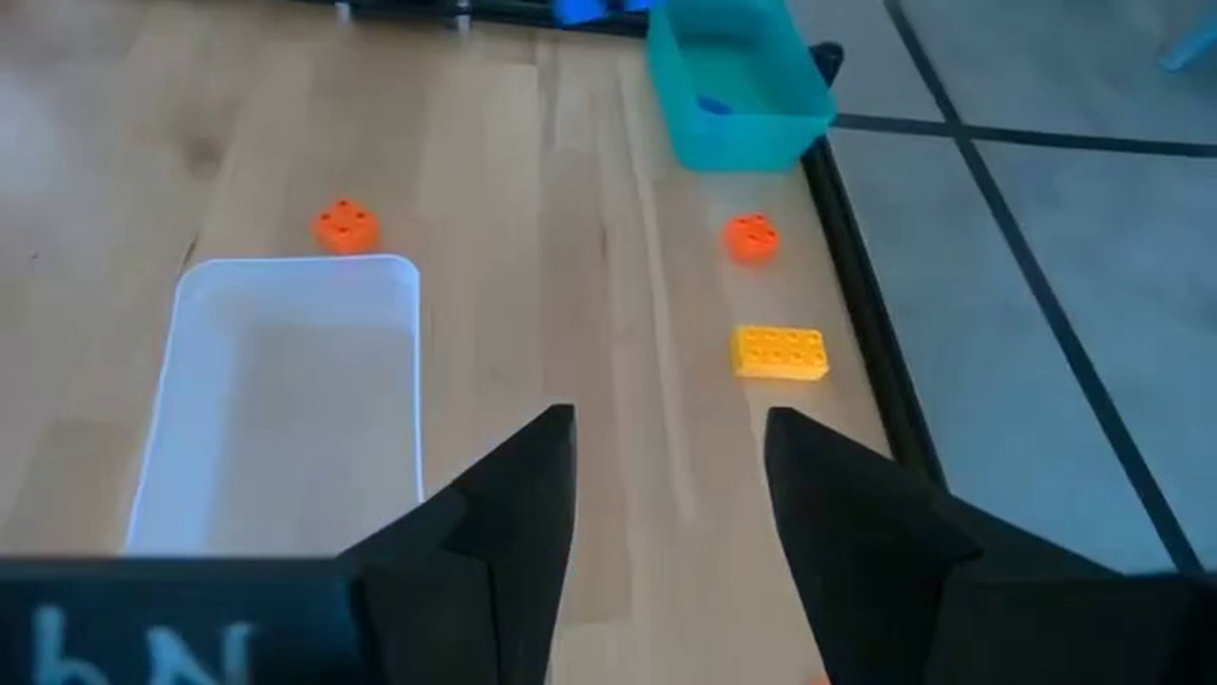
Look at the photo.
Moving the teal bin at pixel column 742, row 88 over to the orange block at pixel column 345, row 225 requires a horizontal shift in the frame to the left.
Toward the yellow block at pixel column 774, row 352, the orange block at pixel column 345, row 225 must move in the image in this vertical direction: down.
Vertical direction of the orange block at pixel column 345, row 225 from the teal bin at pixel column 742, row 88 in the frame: down
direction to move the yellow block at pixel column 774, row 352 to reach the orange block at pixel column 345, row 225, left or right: left
